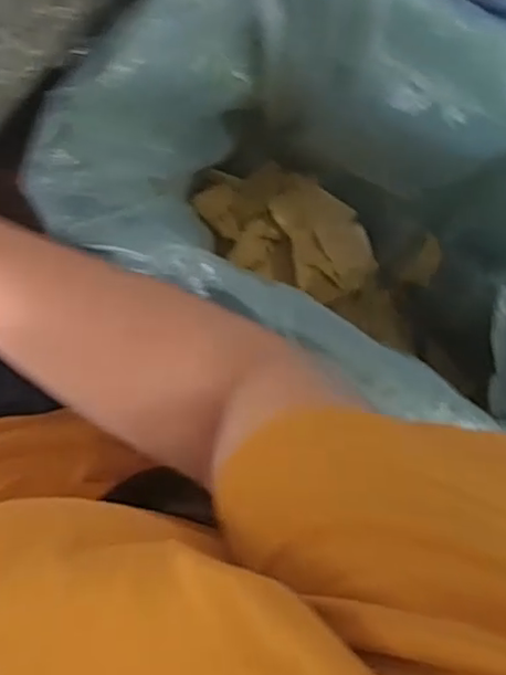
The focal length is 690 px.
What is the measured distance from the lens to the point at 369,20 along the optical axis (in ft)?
1.912

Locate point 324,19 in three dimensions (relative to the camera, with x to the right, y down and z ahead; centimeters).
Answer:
(7.0, -31.1, 61.5)

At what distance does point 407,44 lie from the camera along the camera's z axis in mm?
578

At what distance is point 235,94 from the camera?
69.0 centimetres

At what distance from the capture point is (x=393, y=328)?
92.8 cm

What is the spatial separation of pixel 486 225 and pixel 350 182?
22.5 centimetres

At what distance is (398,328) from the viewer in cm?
92.5

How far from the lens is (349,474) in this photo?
260 mm

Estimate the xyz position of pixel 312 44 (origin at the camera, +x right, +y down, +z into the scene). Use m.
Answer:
(0.061, -0.302, 0.654)

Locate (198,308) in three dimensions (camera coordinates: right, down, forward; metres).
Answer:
(-0.029, -0.019, 0.373)

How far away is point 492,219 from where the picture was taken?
0.753m

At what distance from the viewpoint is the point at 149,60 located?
1.870 feet

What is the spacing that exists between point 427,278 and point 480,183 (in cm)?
15.6

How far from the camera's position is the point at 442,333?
877 mm
